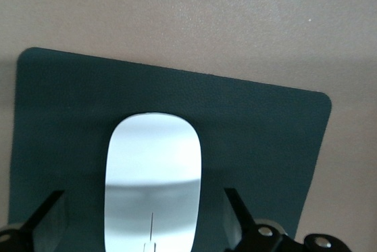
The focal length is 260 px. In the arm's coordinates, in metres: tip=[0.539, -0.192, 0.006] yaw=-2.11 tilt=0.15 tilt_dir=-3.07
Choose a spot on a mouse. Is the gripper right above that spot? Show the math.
Mouse: pixel (153, 183)
Going straight down, the gripper lands at: (146, 190)
Offset right in the picture ≈ 0.005 m
Offset up in the picture ≈ 0.004 m
Picture right, in the arm's axes = (cos(yaw), sin(yaw)) = (cos(-2.11), sin(-2.11)) = (-0.513, -0.858)
Picture up, in the arm's axes = (-sin(yaw), cos(yaw)) = (0.858, -0.513)
Move = offset right · picture right + offset up · picture up = 0.005 · (-0.513, -0.858) + 0.004 · (0.858, -0.513) = (0.001, -0.006) m
Target = tip + move = (0.539, -0.192) + (0.001, -0.006) = (0.540, -0.198) m
Distance to move = √(0.001² + (-0.006)²) = 0.006 m
Lined up (within 0.02 m)? 0.006 < 0.02, so yes
